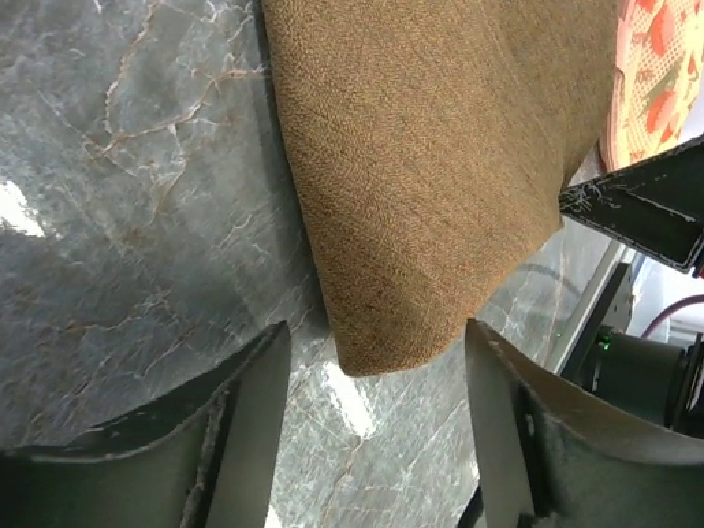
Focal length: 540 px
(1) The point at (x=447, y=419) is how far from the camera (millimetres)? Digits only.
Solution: 256
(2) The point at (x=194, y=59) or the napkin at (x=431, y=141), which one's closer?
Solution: point at (x=194, y=59)
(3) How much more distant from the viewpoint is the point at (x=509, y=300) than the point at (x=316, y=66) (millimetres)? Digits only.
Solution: 145
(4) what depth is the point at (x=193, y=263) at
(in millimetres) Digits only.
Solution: 137
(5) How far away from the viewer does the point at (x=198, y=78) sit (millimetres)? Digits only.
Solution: 130
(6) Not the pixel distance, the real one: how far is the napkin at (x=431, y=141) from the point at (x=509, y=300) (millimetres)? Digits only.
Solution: 139
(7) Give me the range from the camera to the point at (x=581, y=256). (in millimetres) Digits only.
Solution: 376
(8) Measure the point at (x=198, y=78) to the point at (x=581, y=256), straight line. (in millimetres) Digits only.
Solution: 320
